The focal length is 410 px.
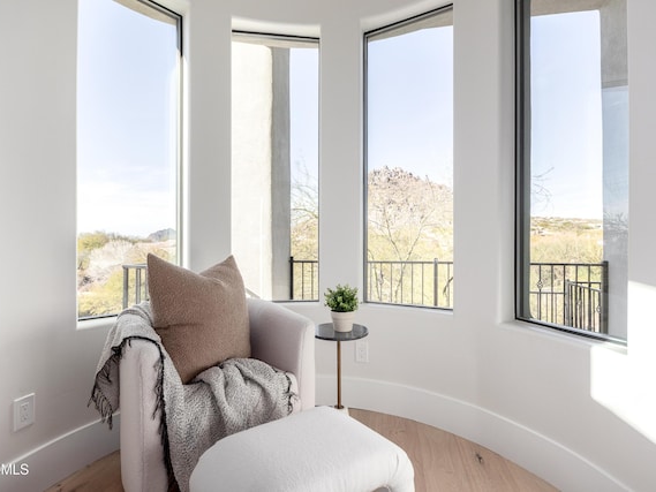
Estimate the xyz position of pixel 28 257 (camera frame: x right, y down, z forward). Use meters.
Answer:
(-1.23, 0.05, 1.65)

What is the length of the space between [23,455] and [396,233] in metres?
2.17

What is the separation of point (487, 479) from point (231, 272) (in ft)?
4.85

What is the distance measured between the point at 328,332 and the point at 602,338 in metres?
1.21

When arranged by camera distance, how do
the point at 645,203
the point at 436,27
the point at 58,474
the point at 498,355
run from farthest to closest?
the point at 436,27 > the point at 498,355 > the point at 58,474 > the point at 645,203

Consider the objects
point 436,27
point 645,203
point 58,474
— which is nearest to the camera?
point 645,203

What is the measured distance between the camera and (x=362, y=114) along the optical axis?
2.67m

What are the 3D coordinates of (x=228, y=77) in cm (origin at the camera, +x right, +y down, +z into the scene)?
(-61, -103, 250)

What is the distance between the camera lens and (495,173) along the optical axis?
2119 millimetres

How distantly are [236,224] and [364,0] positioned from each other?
1.63 metres

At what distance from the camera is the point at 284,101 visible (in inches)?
108

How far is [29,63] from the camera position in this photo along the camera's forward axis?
1638 mm

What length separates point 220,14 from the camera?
8.10 ft

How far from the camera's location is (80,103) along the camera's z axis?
2015 millimetres

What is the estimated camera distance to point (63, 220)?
1791mm

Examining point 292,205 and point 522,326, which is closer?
point 522,326

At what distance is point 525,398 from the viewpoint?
198 cm

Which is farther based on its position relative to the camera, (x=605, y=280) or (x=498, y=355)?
(x=498, y=355)

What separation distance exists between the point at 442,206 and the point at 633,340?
47.7 inches

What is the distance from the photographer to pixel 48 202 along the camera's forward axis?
1724 mm

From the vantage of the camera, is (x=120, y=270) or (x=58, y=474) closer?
(x=58, y=474)

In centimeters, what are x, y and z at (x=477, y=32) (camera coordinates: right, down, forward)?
(79, -112, 220)

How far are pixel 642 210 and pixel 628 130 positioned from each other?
0.32 m
